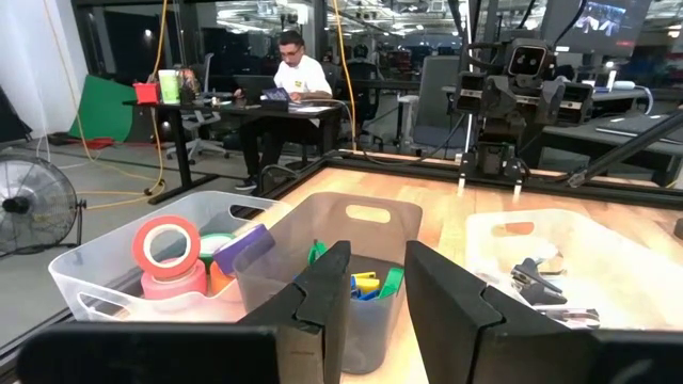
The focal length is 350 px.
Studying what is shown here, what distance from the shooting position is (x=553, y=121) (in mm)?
492

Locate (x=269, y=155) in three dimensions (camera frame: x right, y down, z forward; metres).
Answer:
(-0.580, -0.309, 2.664)

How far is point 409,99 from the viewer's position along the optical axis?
2.877 metres

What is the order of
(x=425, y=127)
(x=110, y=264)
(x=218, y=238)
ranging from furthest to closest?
(x=425, y=127) > (x=218, y=238) > (x=110, y=264)

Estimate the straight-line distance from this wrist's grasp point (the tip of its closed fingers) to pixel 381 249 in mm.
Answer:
341

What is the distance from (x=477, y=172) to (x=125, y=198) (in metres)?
3.008

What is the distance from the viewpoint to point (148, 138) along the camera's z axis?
13.039 feet

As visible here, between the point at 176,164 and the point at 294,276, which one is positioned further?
the point at 176,164

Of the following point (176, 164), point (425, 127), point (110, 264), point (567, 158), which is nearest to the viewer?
point (110, 264)

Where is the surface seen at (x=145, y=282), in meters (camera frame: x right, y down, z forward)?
(-0.199, 0.087, 0.343)

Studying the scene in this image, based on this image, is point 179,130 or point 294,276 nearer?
point 294,276

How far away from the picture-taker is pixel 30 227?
1.963 m

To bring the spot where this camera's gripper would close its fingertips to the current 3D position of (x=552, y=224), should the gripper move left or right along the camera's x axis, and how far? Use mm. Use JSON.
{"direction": "right", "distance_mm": 234}

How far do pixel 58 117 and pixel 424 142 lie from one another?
431.5cm

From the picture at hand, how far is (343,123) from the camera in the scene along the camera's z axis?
104.84 inches

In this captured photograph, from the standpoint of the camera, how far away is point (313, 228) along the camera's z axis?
1.444ft

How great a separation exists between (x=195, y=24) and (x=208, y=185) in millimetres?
1978

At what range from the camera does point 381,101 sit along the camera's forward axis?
348.4 centimetres

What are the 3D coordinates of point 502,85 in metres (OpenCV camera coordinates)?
(0.237, -0.165, 0.516)

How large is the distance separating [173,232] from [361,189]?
373mm

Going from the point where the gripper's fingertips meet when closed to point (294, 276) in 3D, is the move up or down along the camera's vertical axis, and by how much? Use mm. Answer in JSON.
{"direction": "down", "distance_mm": 75}

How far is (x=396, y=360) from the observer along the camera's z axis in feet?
0.990

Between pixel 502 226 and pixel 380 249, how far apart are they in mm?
150

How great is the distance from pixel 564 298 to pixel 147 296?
0.426m

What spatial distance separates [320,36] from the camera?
3.531m

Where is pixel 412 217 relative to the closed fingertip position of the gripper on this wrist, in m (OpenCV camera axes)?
(0.070, 0.007, 0.302)

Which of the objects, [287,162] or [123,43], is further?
[123,43]
